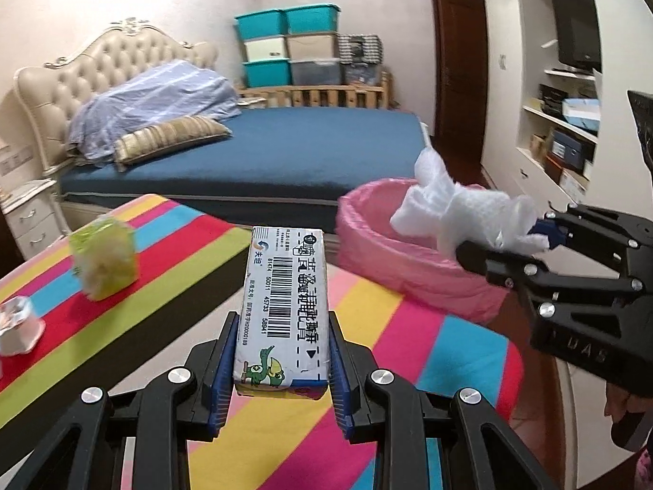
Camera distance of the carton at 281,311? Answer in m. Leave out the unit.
0.109
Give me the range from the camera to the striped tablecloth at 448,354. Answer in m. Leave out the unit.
0.190
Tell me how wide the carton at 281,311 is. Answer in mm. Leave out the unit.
33
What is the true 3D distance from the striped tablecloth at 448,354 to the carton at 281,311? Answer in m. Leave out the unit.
0.161
